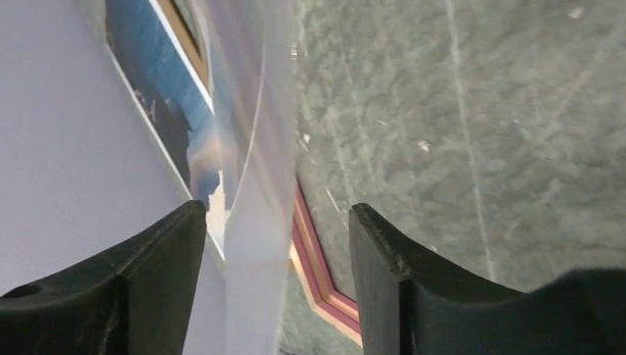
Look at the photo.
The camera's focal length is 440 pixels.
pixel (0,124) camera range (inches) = 26.9
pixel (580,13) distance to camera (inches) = 5.7
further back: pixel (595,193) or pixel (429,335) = pixel (595,193)
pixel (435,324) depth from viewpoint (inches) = 2.5
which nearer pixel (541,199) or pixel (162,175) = pixel (541,199)
